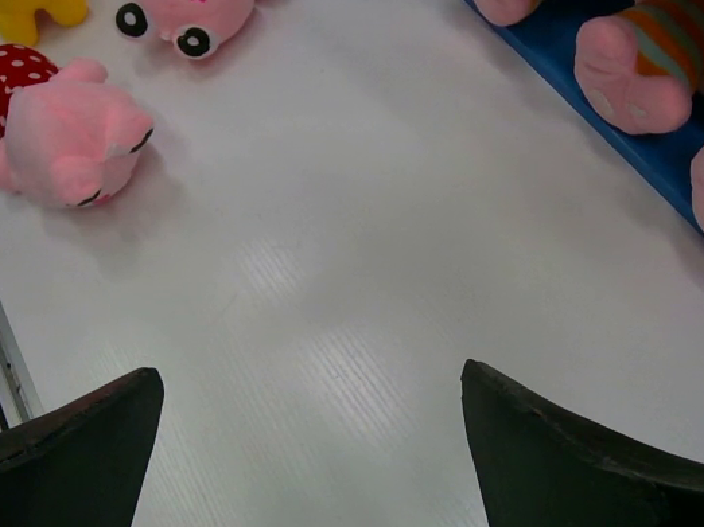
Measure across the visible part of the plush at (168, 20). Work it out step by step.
Physical size ≈ 11.5 cm
Edges: (116, 20), (247, 20)
Size in pixels = 247 - 116 = 131 px
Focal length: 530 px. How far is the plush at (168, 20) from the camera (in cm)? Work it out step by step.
Distance from the camera = focal length * physical size / size in pixels = 530 * 11.5 / 131 = 46.5 cm
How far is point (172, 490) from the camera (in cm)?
34.9
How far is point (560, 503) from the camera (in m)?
0.084
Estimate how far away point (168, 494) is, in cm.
34.8
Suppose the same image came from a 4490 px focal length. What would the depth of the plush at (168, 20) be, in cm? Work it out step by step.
Distance from the camera = focal length * physical size / size in pixels = 4490 * 11.5 / 131 = 394.2 cm
